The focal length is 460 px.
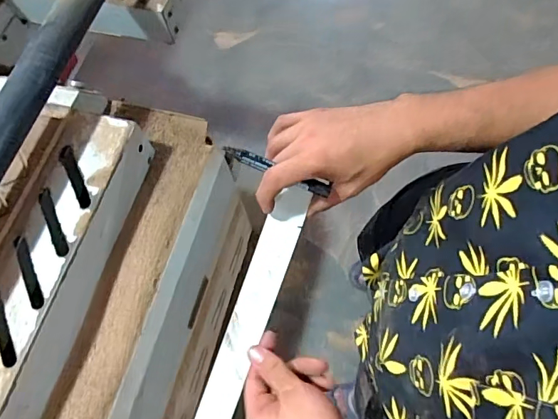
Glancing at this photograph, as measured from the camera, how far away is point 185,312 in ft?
3.83

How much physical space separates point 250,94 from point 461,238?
1.57 meters

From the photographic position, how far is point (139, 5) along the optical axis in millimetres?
843

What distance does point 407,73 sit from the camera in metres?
1.81

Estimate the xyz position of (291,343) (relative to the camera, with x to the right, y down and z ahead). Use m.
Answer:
(0.038, 0.407, 1.448)

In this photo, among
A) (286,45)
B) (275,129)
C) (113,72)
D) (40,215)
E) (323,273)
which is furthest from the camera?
(286,45)

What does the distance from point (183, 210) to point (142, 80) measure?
1.03 meters

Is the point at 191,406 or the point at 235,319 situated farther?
the point at 191,406

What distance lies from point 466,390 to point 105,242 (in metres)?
0.62

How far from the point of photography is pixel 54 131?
0.75m

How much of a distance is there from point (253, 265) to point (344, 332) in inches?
40.70

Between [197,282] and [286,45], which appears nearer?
[197,282]

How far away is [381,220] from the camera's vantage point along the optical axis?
2.159 feet

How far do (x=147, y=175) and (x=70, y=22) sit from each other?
29.1 centimetres

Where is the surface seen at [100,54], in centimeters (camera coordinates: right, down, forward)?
(-63.5, -55.3, 158.0)

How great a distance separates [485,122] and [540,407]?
253mm

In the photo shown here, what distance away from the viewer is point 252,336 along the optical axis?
0.53m

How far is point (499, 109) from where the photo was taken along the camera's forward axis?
0.42m

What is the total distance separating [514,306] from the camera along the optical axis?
301 mm

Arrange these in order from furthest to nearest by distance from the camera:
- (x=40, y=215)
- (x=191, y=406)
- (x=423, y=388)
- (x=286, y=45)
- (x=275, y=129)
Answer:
(x=286, y=45) > (x=191, y=406) > (x=40, y=215) > (x=275, y=129) > (x=423, y=388)

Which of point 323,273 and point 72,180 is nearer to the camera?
point 72,180

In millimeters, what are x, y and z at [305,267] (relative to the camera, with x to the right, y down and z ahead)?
(84, 181, 1468)

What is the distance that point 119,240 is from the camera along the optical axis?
802mm
